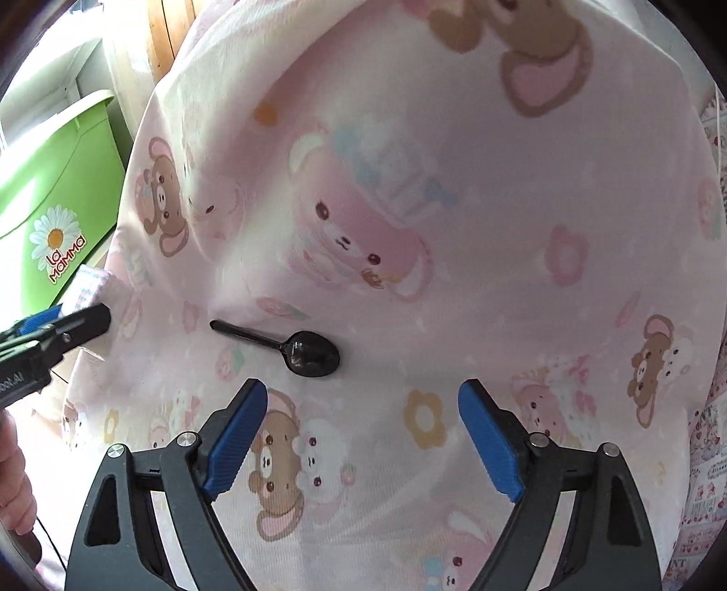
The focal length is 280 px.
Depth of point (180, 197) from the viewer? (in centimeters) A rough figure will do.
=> Approximately 17 cm
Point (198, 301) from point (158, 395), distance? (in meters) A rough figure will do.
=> Approximately 0.09 m
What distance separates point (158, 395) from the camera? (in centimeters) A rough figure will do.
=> Approximately 18 cm
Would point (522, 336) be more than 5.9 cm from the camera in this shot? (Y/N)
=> Y
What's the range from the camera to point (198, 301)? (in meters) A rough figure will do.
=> Approximately 0.21 m
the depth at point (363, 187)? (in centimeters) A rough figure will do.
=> Approximately 9 cm
